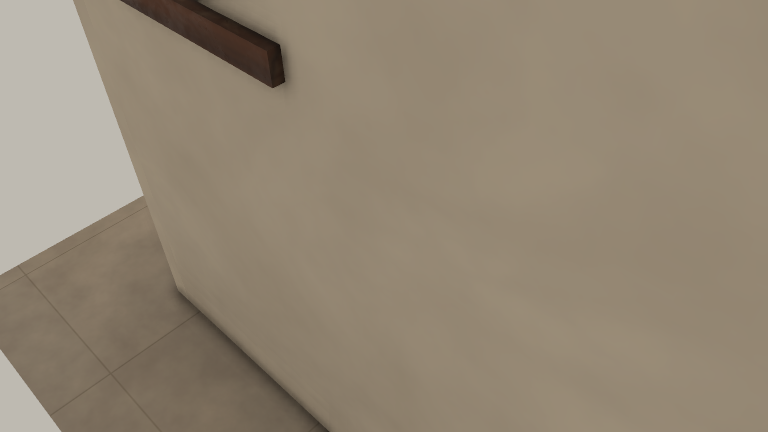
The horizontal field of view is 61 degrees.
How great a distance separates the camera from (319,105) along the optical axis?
770mm

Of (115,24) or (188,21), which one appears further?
(115,24)

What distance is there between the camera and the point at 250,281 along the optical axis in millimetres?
1268

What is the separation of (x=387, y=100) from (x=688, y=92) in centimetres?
31.1

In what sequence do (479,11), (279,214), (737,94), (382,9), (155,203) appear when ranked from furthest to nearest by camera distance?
1. (155,203)
2. (279,214)
3. (382,9)
4. (479,11)
5. (737,94)

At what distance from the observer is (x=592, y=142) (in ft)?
1.696

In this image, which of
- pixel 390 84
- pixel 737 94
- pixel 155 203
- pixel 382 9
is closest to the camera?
pixel 737 94

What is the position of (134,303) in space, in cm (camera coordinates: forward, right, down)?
(167.9, -64.1, 22.5)

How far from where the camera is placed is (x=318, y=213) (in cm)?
91.5

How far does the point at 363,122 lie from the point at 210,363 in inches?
39.84

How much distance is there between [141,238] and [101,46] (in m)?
0.786

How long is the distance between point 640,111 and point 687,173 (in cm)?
5.6

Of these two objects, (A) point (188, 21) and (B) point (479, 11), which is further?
(A) point (188, 21)

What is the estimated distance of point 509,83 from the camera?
21.50 inches

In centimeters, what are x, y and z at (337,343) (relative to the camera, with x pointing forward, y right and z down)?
(111.6, -7.9, 21.8)

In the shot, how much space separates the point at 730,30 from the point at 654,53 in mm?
51

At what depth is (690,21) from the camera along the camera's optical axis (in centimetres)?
41.4

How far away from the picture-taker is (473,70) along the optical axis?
1.861ft

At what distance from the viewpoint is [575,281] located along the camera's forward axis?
61.4 centimetres

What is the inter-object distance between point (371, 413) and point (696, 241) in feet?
2.625

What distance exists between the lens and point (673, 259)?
52.0 cm

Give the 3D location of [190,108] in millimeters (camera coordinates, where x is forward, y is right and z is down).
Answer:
(1041, -308, -171)

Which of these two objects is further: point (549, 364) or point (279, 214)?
point (279, 214)
